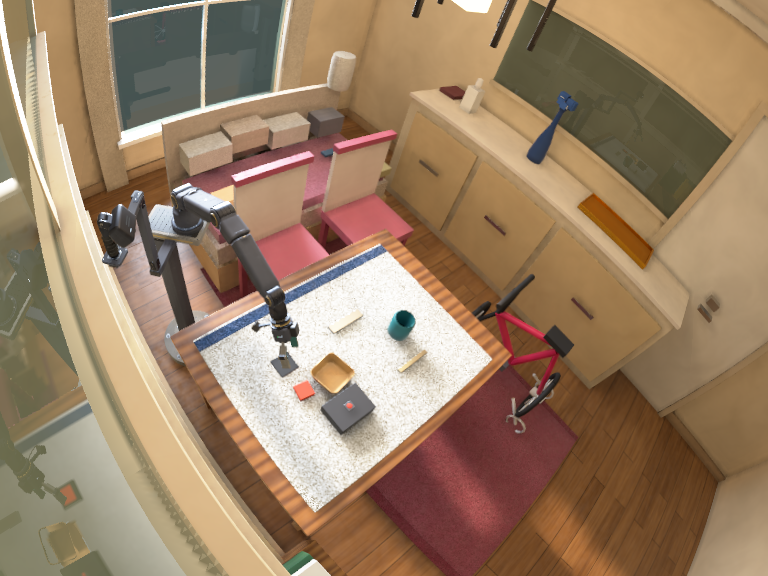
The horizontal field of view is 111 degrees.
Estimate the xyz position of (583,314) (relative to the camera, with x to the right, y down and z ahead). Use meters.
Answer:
(1.363, 0.181, 2.460)

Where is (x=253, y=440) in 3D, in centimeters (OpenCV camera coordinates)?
(-45.1, 52.7, 124.3)

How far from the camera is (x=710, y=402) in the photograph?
2.343 m

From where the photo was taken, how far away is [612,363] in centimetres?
241.7

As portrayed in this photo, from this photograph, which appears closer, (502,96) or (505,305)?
(505,305)

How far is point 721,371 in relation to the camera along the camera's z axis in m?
2.153

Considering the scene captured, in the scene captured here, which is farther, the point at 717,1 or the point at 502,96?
the point at 502,96

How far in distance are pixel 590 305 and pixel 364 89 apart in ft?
9.883

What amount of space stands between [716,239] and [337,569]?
2779 mm

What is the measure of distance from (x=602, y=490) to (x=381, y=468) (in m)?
1.912

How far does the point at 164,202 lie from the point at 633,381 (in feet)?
13.427

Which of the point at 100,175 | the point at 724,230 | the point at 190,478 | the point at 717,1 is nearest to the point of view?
the point at 190,478

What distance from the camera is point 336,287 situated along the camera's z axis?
67.65 inches

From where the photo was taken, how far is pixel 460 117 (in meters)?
2.651

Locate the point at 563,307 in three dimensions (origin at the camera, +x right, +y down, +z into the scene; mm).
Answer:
(1255, 136, 2565)

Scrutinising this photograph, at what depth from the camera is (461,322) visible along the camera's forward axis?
5.874 feet

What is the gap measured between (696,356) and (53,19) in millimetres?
4968

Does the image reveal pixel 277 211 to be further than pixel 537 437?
No

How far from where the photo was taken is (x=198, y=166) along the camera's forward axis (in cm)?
215.2

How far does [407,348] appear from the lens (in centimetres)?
162.5

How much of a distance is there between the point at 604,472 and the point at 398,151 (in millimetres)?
2938

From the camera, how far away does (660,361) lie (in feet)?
8.396

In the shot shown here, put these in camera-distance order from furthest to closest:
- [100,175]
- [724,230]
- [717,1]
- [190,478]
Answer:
[100,175] > [724,230] > [717,1] > [190,478]
